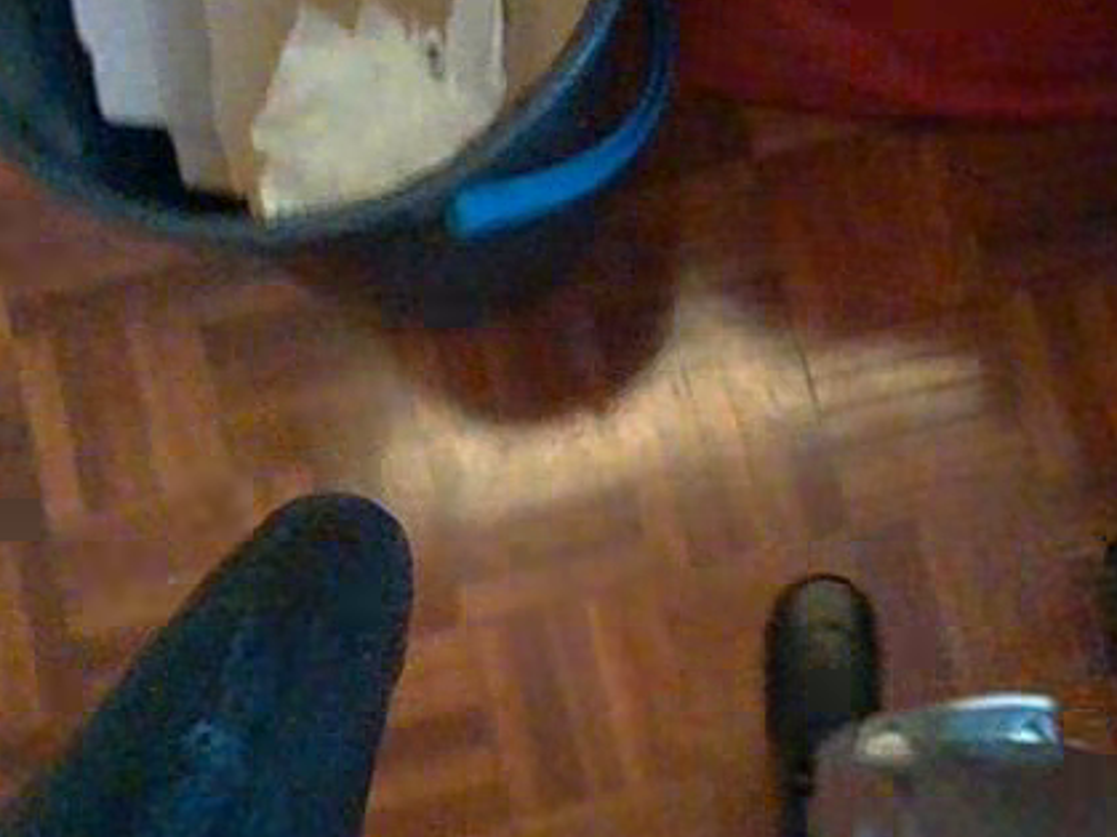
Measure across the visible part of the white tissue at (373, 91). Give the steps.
Physical size ≈ 12.6 cm
Opposite edges: (255, 124), (504, 56)
Apparent size = √((504 − 255)² + (124 − 56)²) = 258 px
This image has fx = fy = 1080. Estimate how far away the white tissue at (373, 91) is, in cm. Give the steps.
Depth = focal length × physical size ÷ apparent size = 1080 × 12.6 ÷ 258 = 52.7 cm
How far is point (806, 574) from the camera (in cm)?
63.3
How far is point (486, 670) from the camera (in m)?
0.639
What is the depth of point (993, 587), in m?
0.630
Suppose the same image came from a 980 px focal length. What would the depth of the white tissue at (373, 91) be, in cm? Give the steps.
Depth = focal length × physical size ÷ apparent size = 980 × 12.6 ÷ 258 = 47.9 cm
